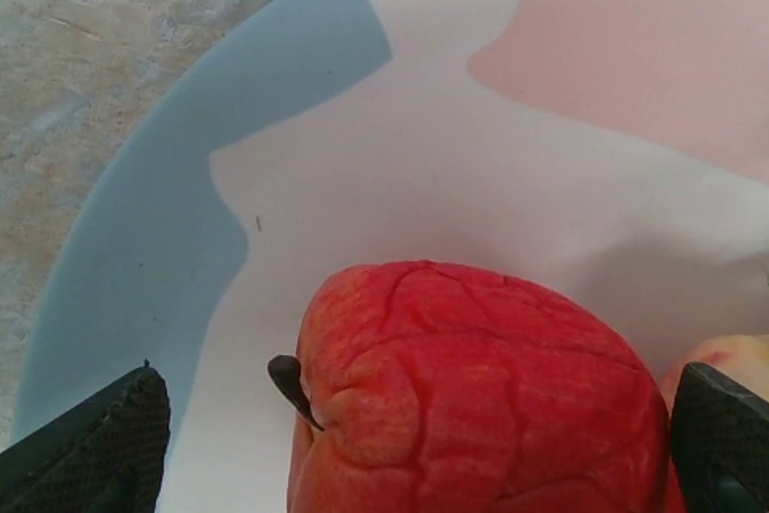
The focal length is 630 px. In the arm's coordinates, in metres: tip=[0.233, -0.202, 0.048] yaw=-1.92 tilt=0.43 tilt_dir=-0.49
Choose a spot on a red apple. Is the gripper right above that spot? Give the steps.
Red apple: at (470, 411)
Going straight down, the gripper lands at: (420, 399)
Gap right in the image ≈ 0.005 m
Gap up in the image ≈ 0.005 m
Image right, in the arm's axes = (cos(yaw), sin(yaw)) = (cos(-1.92), sin(-1.92)) = (-0.342, -0.940)
Image up, in the arm's axes = (-sin(yaw), cos(yaw)) = (0.940, -0.342)
Move = gap right * image right + gap up * image up = 0.005 * (-0.342, -0.940) + 0.005 * (0.940, -0.342) = (0.003, -0.006) m
New position = tip + move = (0.233, -0.202) + (0.003, -0.006) = (0.236, -0.208) m
Length of the move = sqrt(0.003^2 + (-0.006)^2) = 0.007 m
Lined up (within 0.02 m)? 0.007 < 0.02, so yes
